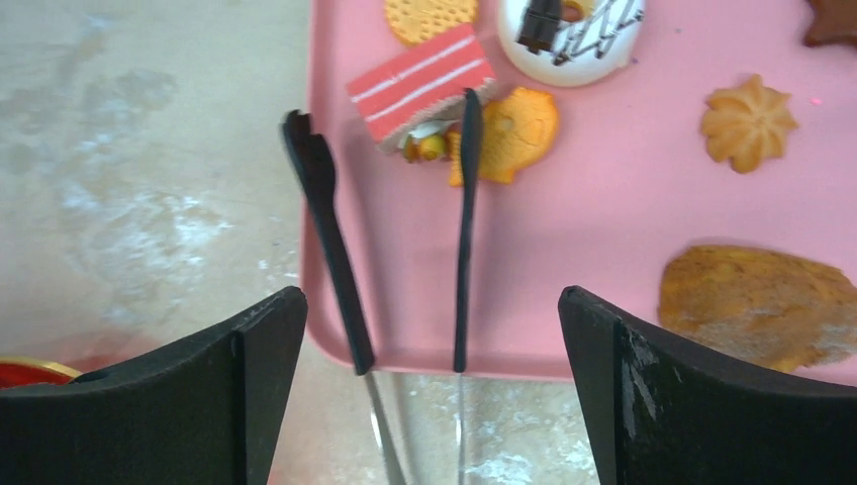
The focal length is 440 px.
**Question:** Is the strip of image to the left of the brown pastry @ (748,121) narrower than the strip to its right?
**Answer:** No.

**Question:** Is the right half of the image free of the iced doughnut?
**Answer:** No.

**Question:** Project the centers of the brown pastry and the iced doughnut onto the image's horizontal axis. Which end of the resulting interval, left or right, comes from the brown pastry?
**Answer:** Right.

**Question:** If the camera pans right, does the tray @ (629,196) leave the frame earlier or later than whatever is at the centre right now?
**Answer:** Later.

